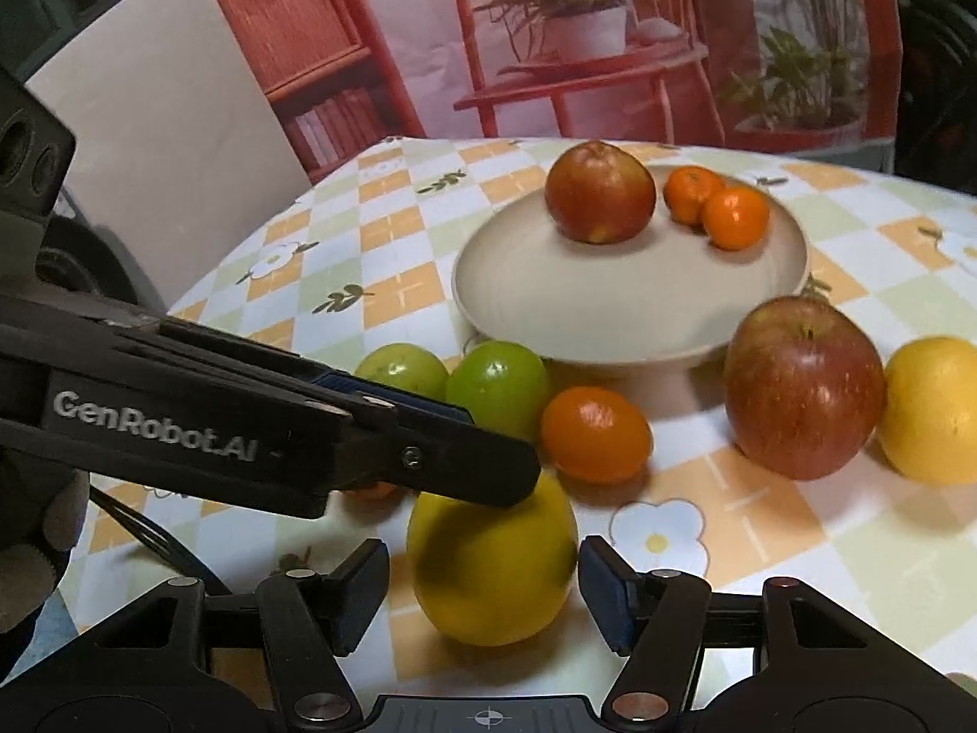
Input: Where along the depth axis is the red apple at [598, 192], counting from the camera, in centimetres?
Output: 28.4
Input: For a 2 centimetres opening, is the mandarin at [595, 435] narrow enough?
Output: no
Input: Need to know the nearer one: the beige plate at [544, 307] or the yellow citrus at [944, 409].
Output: yellow citrus
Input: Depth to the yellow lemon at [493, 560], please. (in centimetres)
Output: 12.8
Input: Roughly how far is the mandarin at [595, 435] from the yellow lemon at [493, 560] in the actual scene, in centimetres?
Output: 8.4
